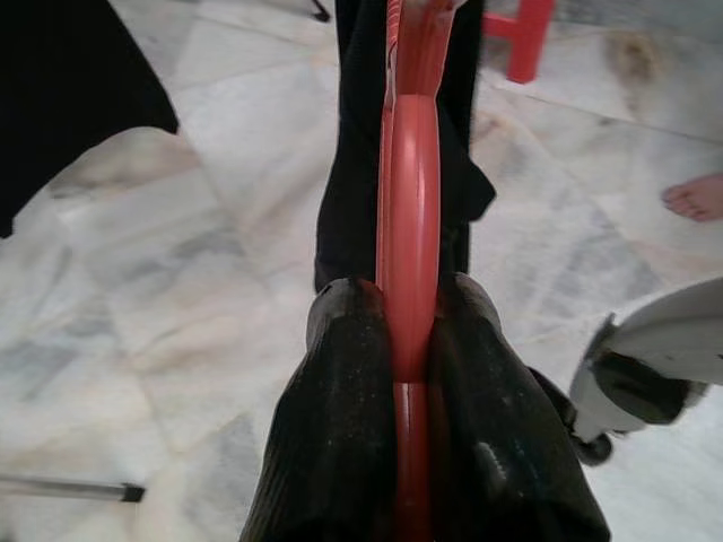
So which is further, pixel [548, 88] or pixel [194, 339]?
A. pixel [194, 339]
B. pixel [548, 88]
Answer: B. pixel [548, 88]
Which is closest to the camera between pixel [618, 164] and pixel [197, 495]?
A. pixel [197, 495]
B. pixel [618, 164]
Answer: A. pixel [197, 495]
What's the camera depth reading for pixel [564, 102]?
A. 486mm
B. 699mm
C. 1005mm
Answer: C. 1005mm
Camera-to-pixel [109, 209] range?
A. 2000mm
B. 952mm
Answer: B. 952mm
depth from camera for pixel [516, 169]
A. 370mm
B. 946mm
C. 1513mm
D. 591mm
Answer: B. 946mm
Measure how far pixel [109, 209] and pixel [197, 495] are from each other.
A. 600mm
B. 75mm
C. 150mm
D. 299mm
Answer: A. 600mm
